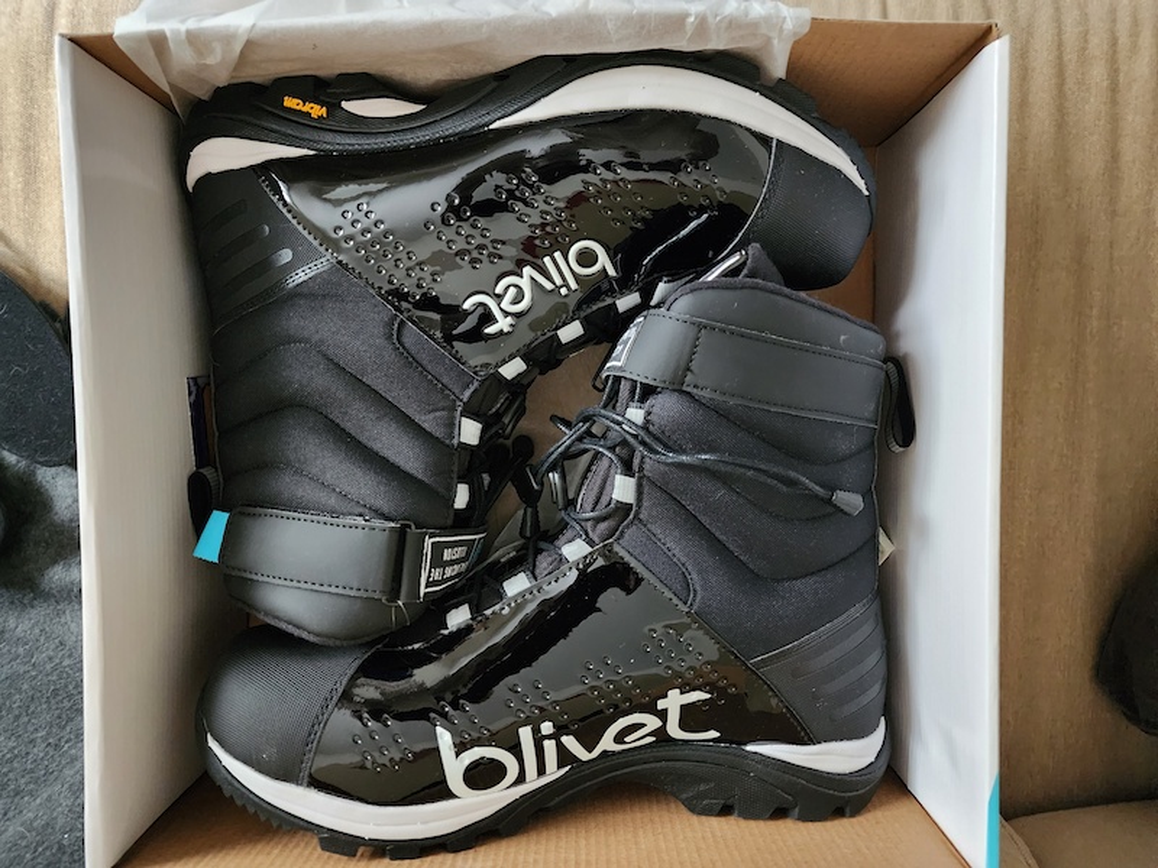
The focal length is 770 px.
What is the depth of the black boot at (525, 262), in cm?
35.1
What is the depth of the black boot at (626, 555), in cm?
35.3
